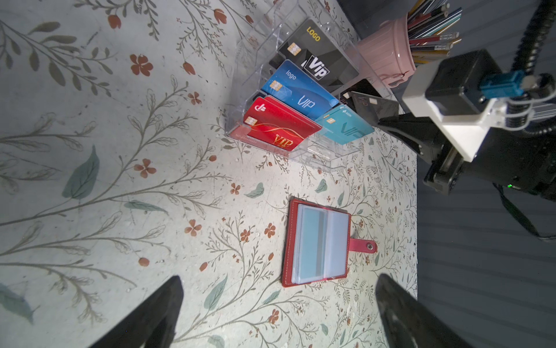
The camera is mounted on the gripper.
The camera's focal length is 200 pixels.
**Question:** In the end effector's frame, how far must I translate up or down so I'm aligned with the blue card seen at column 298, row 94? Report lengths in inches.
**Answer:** The gripper's vertical error to the blue card seen at column 298, row 94, expressed in its own frame, is 2.6 inches up.

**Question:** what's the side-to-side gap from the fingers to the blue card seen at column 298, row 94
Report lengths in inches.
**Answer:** The lateral offset of the blue card seen at column 298, row 94 from the gripper fingertips is 0.9 inches to the right.

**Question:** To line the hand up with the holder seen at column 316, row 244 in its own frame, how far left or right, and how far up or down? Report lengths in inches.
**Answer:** The alignment correction needed for the holder seen at column 316, row 244 in the gripper frame is 2.3 inches to the right and 4.9 inches down.

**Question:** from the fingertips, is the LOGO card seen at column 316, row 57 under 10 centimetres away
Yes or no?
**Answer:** No

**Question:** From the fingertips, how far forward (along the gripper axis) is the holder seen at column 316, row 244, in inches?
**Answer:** The forward distance from the fingertips along the gripper's pointing direction to the holder seen at column 316, row 244 is 5.9 inches.

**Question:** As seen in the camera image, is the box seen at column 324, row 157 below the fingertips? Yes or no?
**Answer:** No.

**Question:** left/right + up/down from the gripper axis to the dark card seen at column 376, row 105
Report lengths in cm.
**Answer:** To line the gripper up with the dark card seen at column 376, row 105 in its own frame, it should move 13.0 centimetres to the right and 4.9 centimetres up.

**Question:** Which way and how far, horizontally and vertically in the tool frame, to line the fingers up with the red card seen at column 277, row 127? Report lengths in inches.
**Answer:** The sideways and vertical offset from the gripper's axis to the red card seen at column 277, row 127 is 0.1 inches to the right and 1.4 inches up.

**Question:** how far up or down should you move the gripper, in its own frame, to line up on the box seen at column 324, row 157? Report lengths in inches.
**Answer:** For the arm to point straight at the box seen at column 324, row 157, its up/down shift in gripper coordinates is 1.4 inches down.

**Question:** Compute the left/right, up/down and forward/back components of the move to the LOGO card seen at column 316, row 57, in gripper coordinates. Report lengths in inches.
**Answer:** In the end effector's own frame, reaching the LOGO card seen at column 316, row 57 takes a move of 1.6 inches to the right, 3.8 inches up and 6.1 inches forward.

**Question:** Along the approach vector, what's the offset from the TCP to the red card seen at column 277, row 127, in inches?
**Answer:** The remaining forward travel before the fingers are even with the red card seen at column 277, row 127 is 5.9 inches.

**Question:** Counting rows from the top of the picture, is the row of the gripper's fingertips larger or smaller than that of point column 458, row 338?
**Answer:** The row number is smaller for the gripper's fingertips.

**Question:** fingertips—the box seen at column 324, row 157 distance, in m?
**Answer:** From the end effector fingertips to the box seen at column 324, row 157 it is 0.259 metres.

